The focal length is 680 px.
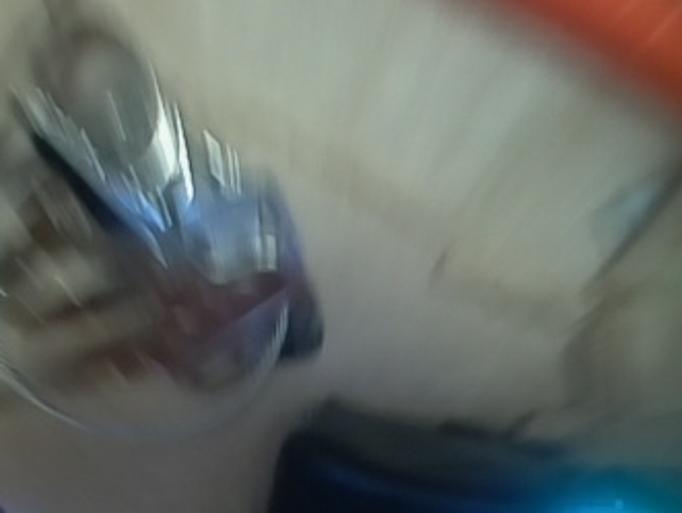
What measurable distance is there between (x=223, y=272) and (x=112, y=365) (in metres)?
0.026

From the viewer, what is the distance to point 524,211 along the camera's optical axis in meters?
0.117

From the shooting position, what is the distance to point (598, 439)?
119 millimetres

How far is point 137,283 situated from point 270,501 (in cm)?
4.5

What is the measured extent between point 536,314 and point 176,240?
62mm

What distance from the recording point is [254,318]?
0.374 ft

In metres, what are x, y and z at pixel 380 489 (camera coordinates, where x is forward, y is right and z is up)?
(0.114, 0.007, -0.039)

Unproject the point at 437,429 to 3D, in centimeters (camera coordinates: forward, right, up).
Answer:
(11.8, 1.7, -3.0)

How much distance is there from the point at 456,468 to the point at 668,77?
71 millimetres

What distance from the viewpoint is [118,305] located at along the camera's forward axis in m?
0.112

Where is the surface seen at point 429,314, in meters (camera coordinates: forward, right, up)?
(0.117, 0.015, -0.010)

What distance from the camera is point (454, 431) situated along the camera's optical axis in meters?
0.119

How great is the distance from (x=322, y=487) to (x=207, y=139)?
0.062m

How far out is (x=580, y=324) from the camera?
118 mm

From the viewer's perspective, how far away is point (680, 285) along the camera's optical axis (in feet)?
0.388

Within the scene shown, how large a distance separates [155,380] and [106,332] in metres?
0.012

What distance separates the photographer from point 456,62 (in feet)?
0.374

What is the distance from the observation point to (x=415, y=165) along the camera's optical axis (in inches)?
4.53
